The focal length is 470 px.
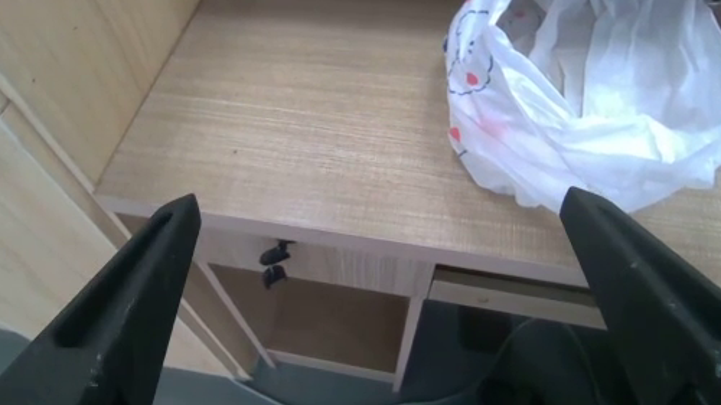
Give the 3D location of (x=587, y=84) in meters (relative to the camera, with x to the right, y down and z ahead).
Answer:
(0.223, -0.117, 0.487)

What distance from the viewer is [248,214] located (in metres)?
0.408

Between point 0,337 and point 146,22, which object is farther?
point 0,337

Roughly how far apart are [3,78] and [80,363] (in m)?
0.336

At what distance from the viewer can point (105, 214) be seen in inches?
17.78

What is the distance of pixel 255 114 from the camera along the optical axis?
473mm

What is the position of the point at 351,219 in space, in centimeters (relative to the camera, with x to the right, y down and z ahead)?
(-1.0, 1.5, 40.6)

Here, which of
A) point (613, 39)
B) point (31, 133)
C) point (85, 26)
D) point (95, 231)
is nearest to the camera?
point (31, 133)

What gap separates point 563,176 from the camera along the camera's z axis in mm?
351

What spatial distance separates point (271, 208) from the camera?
411 millimetres

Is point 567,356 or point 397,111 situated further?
point 567,356

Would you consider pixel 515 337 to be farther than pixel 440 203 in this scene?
Yes

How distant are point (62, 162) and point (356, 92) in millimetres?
281

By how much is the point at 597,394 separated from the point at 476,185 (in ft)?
2.663

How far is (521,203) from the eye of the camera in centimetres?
40.3

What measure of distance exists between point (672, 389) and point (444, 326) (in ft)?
3.394

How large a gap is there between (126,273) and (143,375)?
21 millimetres

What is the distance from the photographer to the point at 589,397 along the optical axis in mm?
997

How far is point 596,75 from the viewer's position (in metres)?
0.495

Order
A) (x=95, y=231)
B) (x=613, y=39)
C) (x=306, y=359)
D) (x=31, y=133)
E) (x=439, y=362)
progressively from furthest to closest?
(x=439, y=362), (x=306, y=359), (x=613, y=39), (x=95, y=231), (x=31, y=133)

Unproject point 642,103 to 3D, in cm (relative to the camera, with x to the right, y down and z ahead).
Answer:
(26.4, -9.3, 46.5)

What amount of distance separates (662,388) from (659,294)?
0.018 m

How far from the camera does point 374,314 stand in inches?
38.14
